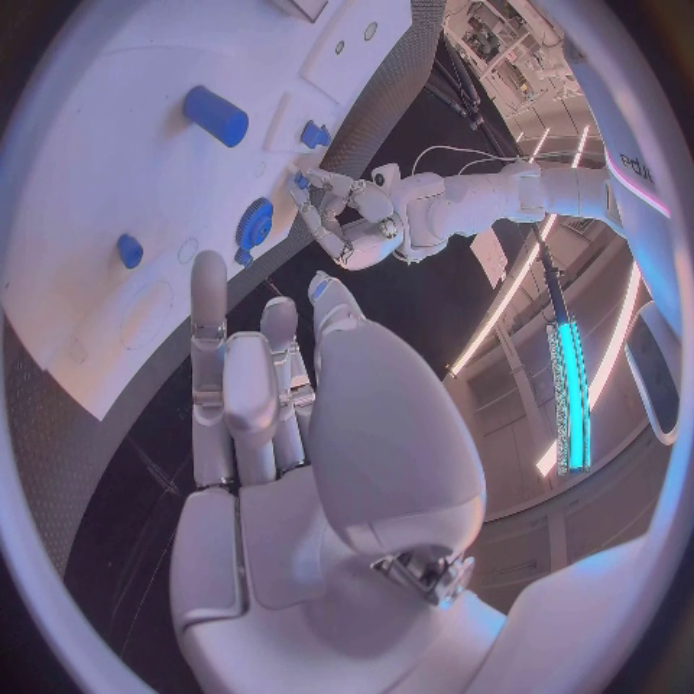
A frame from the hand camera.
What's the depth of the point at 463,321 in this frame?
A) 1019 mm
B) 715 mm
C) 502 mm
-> A
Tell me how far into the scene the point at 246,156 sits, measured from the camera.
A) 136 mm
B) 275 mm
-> A
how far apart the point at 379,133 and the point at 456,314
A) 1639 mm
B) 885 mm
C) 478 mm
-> B
